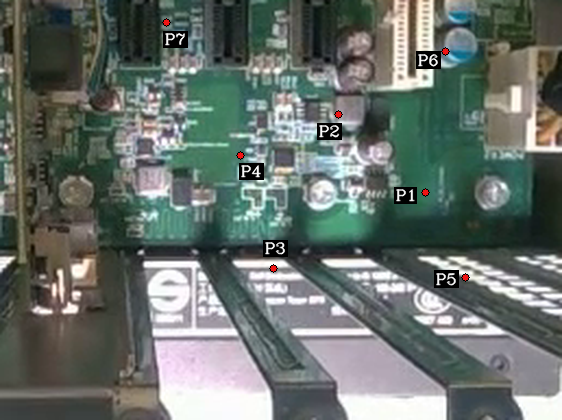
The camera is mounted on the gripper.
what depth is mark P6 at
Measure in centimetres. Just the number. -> 20.7
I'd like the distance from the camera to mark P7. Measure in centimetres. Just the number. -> 20.2
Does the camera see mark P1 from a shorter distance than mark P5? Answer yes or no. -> no
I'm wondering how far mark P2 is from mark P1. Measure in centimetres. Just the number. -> 2.9
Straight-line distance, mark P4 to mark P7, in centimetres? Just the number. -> 3.7
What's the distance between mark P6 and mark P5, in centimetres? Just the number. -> 5.7
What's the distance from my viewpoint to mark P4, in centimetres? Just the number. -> 20.8
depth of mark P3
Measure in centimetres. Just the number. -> 19.5
